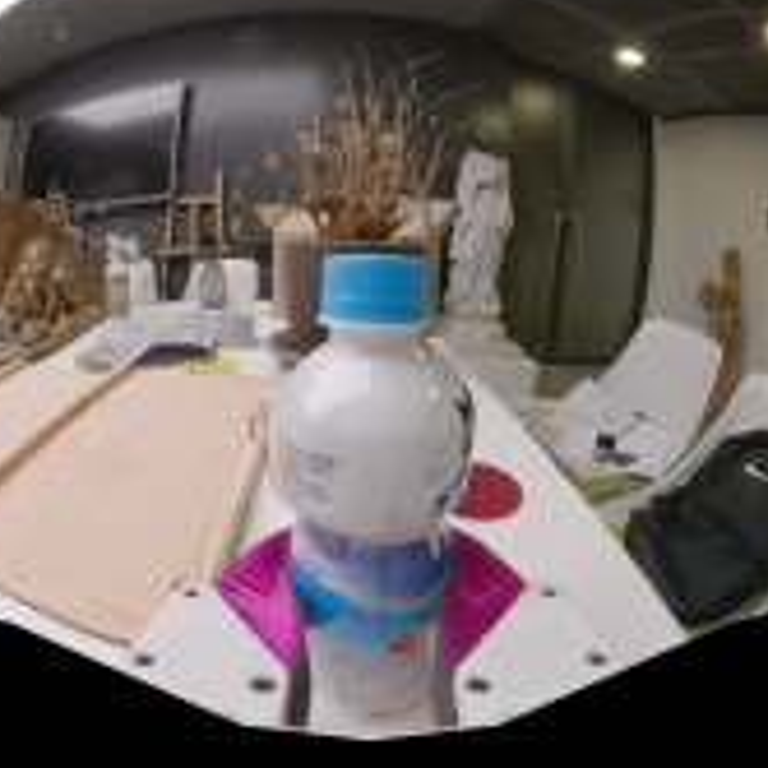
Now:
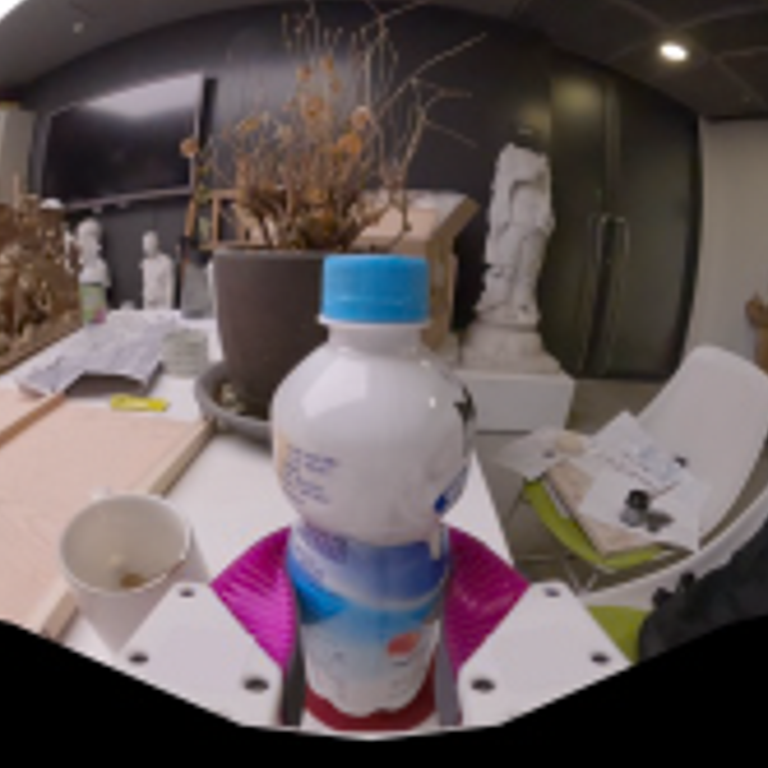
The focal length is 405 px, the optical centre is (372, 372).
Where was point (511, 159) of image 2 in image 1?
[473, 163]
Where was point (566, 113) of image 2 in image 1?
[524, 117]
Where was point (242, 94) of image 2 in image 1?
[220, 104]
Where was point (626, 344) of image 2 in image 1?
[583, 331]
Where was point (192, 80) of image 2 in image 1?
[171, 90]
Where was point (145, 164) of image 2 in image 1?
[125, 171]
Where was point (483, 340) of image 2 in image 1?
[451, 329]
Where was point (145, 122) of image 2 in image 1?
[125, 131]
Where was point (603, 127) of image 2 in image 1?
[558, 129]
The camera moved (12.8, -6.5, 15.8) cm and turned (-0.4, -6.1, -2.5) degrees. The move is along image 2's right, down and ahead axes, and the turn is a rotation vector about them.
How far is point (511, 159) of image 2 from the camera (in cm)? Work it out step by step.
In image 1: (473, 163)
Lens distortion: too large to triangulate
Depth by eye ≈ 186.4 cm
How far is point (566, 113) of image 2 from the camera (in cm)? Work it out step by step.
In image 1: (524, 117)
Lens distortion: too large to triangulate
Depth by eye ≈ 234.3 cm
